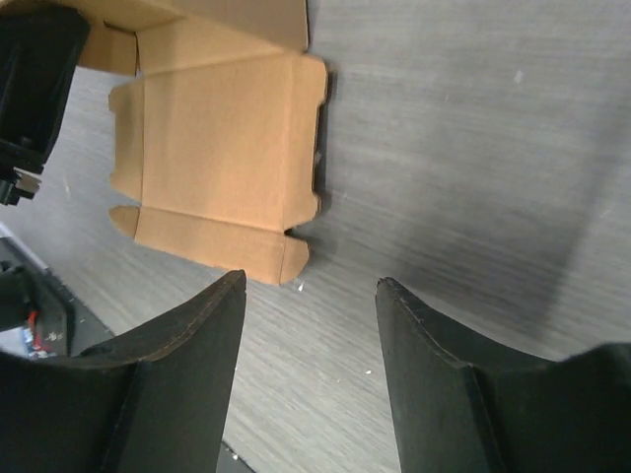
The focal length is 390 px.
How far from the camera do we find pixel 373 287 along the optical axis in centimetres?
16.0

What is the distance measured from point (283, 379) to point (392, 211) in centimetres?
11.1

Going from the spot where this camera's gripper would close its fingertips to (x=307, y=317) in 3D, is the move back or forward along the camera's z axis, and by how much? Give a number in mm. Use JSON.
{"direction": "forward", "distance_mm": 36}

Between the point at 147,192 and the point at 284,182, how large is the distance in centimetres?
10.9

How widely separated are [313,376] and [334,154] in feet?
0.351

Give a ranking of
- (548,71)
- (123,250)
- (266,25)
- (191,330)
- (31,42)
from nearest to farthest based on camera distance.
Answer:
1. (191,330)
2. (548,71)
3. (266,25)
4. (31,42)
5. (123,250)

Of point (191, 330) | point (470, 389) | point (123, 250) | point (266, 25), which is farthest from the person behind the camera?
point (123, 250)

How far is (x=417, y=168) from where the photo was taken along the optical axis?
14.1 cm

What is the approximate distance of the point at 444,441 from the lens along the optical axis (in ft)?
0.240

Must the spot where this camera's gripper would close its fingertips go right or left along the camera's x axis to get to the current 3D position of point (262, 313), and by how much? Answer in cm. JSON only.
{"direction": "left", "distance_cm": 2.6}

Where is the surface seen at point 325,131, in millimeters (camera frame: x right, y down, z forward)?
(4, -44, 163)

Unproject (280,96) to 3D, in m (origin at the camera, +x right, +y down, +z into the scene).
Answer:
(-0.016, -0.061, 0.168)

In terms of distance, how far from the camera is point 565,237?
0.378ft

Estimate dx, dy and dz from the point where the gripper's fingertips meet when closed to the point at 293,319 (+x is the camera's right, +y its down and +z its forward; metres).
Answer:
(-0.009, 0.023, 0.042)

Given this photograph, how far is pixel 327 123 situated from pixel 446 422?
12.3 centimetres

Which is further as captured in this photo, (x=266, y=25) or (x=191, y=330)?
(x=266, y=25)

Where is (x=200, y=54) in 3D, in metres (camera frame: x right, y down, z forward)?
(-0.059, -0.092, 0.195)

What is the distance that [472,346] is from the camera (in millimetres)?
79

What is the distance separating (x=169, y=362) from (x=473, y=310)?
0.104m

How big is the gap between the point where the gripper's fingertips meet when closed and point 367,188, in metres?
0.044

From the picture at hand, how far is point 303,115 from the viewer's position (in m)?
0.162

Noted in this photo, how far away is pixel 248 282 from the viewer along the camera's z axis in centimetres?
20.7

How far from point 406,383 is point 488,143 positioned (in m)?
0.080

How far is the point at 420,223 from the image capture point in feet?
0.470

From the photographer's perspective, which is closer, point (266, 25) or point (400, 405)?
point (400, 405)

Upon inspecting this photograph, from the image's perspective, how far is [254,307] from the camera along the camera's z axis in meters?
0.208
